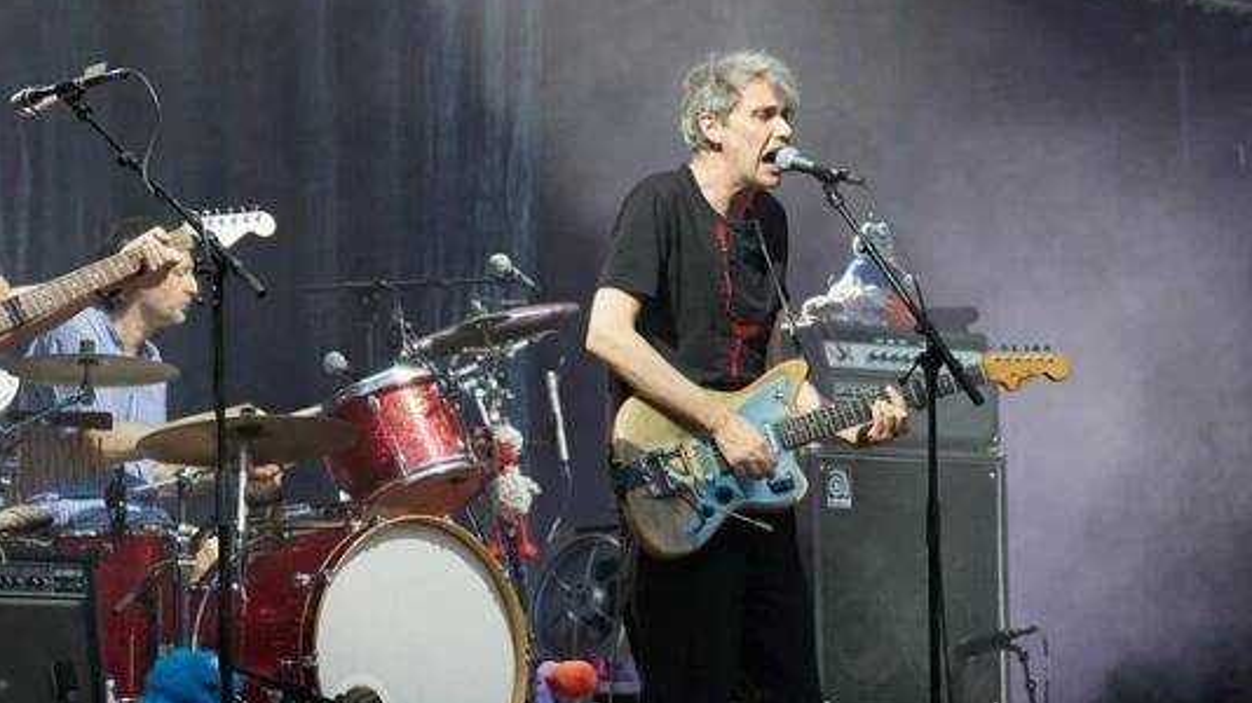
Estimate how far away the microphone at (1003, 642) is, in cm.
1015.6
